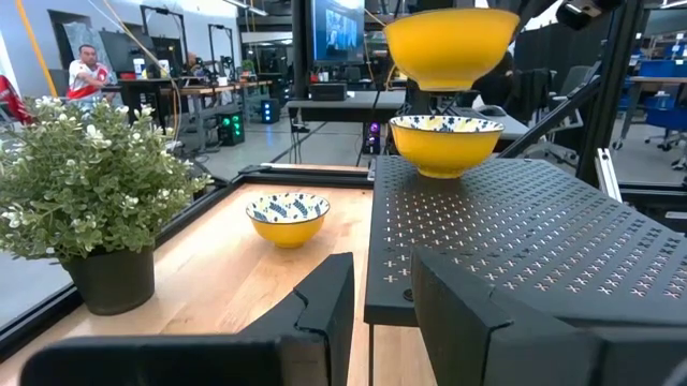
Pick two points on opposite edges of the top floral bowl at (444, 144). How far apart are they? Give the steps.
Actual span ~ 10.1 cm
Edge pixels: (397, 147), (494, 147)
Span in pixels = 494 - 397 = 97 px
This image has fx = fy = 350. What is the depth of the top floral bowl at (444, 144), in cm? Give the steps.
Depth = focal length * actual span / span in pixels = 350 * 10.1 / 97 = 36.4 cm
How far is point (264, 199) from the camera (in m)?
0.553
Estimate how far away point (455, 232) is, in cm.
25.6
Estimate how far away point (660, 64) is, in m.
3.983
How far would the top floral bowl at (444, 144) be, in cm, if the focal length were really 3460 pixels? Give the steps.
Depth = focal length * actual span / span in pixels = 3460 * 10.1 / 97 = 360.3 cm
